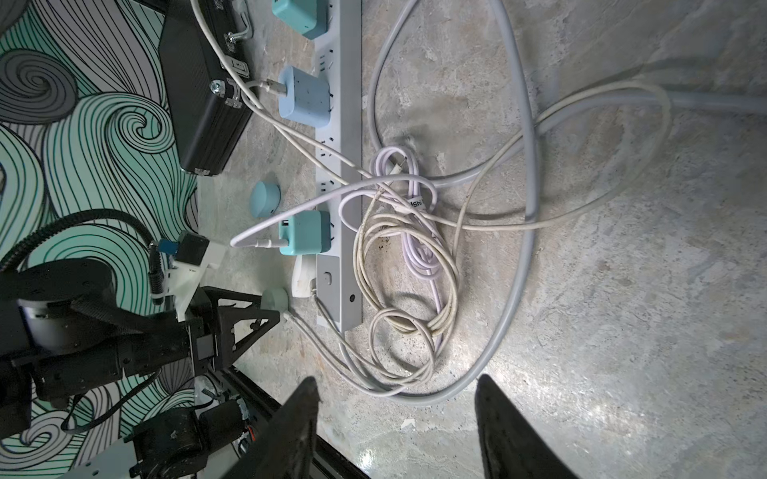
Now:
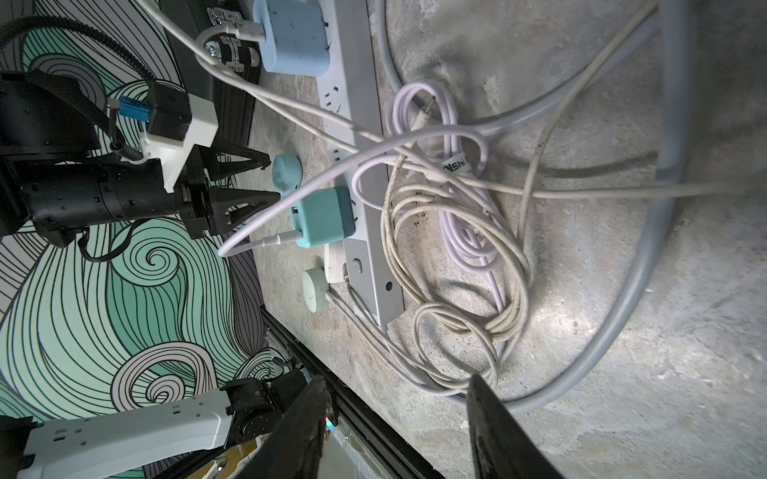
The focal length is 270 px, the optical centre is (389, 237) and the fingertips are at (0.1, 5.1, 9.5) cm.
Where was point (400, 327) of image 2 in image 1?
[356, 339]
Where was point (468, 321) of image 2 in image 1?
[415, 320]
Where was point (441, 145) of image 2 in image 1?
[406, 190]
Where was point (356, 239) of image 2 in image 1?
[329, 255]
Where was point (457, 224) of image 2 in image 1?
[413, 243]
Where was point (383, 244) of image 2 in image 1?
[353, 259]
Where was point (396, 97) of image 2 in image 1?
[379, 154]
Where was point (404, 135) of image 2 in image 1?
[385, 176]
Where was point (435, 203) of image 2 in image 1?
[399, 226]
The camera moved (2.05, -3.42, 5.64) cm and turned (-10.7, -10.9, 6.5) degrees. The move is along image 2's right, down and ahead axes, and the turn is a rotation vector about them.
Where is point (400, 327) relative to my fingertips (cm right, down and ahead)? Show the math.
Same point in image 1: (356, 339)
Lens distortion: small
With the camera's turn undone = (356, 339) rotated by (10.7, 10.9, -6.5) degrees = (416, 284)
Disparity in y = 284 - 327 = -43 px
Pixels from centre = 284 - 237 = 47 px
Depth = (focal length × move down - pixels from centre × move ahead) / disparity = (270 × (-3.42) - 47 × 5.64) / (-43) = (-923.4 - 265.08) / (-43) = -1188.48 / (-43) = 27.6 cm
Right of the camera ≈ 1.1 cm
Down from the camera ≈ 8.7 cm
Offset = (right, down, depth) - fingertips = (1.1, 8.7, 27.6) - (0.1, 5.1, 9.5) = (1.0, 3.6, 18.1) cm
Would closing now pinch that exact spot? no
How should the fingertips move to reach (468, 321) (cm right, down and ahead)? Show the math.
Same point in image 1: (415, 320)
Lens distortion: small
With the camera's turn undone = (415, 320) rotated by (10.7, 10.9, -6.5) degrees = (473, 263)
Disparity in y = 263 - 321 = -58 px
Pixels from centre = 263 - 237 = 26 px
Depth = (focal length × move down - pixels from centre × move ahead) / disparity = (270 × (-3.42) - 26 × 5.64) / (-58) = (-923.4 - 146.64) / (-58) = -1070.04 / (-58) = 18.4 cm
Right of the camera ≈ 5.3 cm
Down from the camera ≈ 5.4 cm
Offset = (right, down, depth) - fingertips = (5.3, 5.4, 18.4) - (0.1, 5.1, 9.5) = (5.2, 0.3, 8.9) cm
Would closing now pinch that exact spot? no
